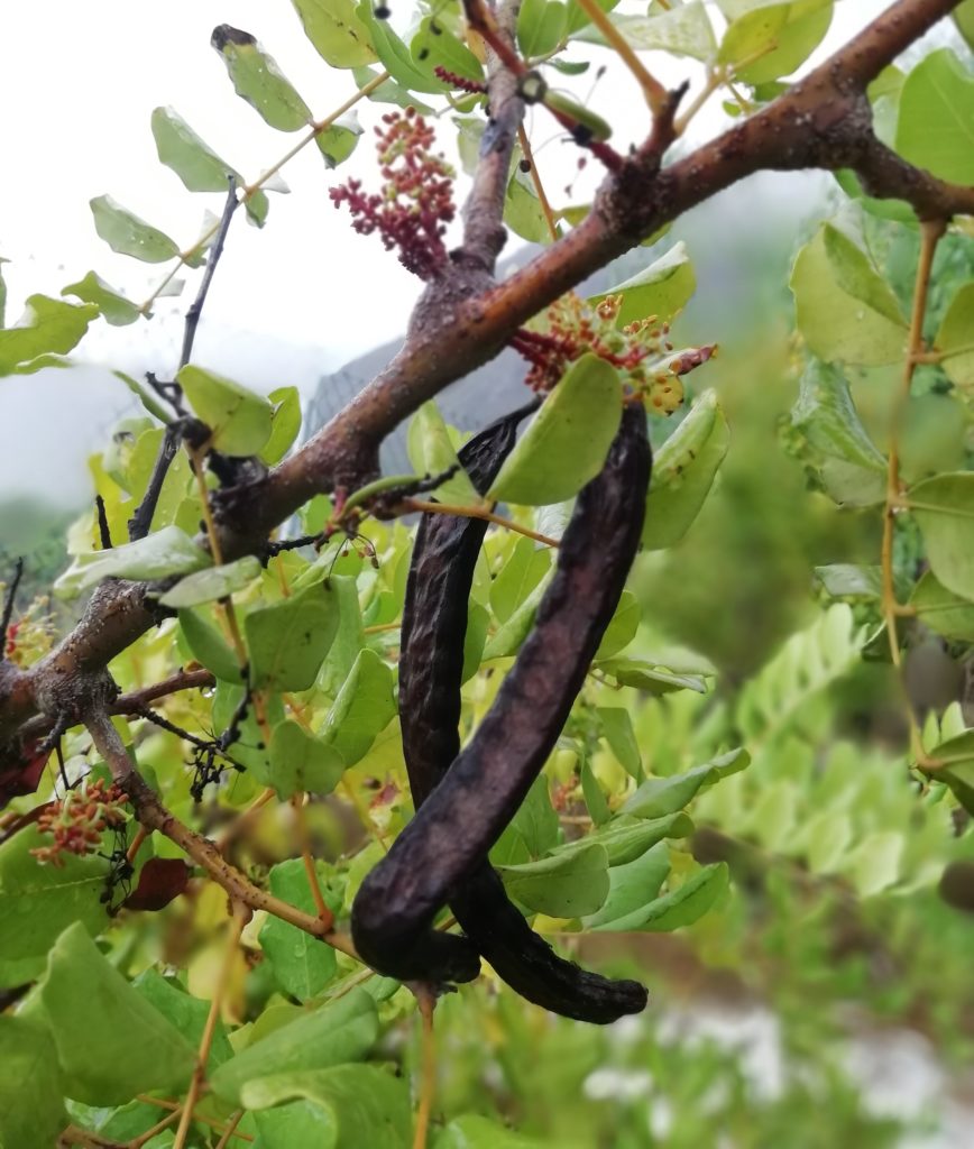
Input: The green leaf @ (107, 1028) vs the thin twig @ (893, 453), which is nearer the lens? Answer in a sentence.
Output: The closer one is the green leaf.
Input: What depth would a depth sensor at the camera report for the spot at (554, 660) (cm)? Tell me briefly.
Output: Maybe 33 cm.
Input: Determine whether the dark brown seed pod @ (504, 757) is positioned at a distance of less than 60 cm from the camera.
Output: yes
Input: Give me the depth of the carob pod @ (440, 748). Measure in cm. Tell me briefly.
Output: 37 cm.
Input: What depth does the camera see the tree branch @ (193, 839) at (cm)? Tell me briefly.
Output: Roughly 36 cm.
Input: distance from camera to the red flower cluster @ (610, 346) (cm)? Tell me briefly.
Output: 32 cm from the camera.
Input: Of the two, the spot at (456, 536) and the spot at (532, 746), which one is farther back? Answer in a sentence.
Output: The spot at (456, 536) is more distant.
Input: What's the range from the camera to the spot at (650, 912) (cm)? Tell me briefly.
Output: About 41 cm.
